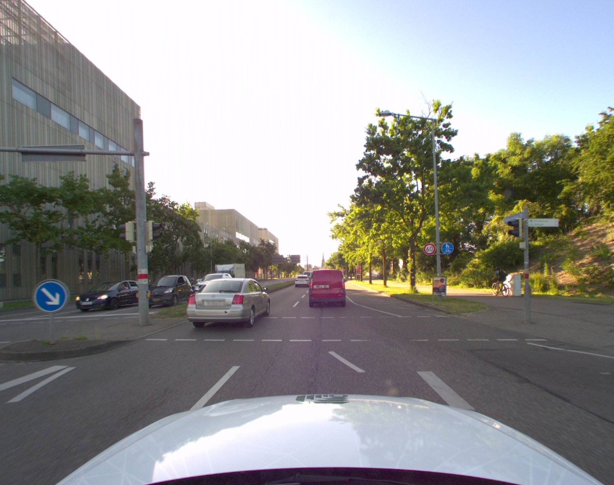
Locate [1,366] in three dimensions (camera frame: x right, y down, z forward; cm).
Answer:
(-533, 215, 558)

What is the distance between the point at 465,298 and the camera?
1678cm

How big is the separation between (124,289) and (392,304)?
1373cm

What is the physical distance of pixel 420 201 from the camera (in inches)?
788

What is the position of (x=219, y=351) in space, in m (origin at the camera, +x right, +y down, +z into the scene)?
(-1.81, 2.23, 6.50)

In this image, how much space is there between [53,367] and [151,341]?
2.22m

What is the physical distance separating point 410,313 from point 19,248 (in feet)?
111

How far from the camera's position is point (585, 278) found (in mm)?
16640

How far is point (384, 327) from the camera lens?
355 inches

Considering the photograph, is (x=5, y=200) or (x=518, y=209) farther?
(x=518, y=209)

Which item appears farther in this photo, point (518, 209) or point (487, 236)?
point (487, 236)

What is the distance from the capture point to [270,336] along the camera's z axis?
8.05 m

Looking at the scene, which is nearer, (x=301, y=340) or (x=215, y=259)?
(x=301, y=340)

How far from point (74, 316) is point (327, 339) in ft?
39.5

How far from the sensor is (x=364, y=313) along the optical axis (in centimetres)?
1223

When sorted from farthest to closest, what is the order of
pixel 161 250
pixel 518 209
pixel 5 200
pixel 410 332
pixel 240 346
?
1. pixel 161 250
2. pixel 518 209
3. pixel 5 200
4. pixel 410 332
5. pixel 240 346

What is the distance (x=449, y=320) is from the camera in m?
10.2

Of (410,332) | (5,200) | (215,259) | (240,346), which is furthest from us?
(215,259)

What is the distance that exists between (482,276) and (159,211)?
35.5 metres

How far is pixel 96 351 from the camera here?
632 centimetres

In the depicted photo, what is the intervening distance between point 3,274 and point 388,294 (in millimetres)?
31805

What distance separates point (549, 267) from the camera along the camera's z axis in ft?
68.0

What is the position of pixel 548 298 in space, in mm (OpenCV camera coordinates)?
(11676, 2654, 14811)
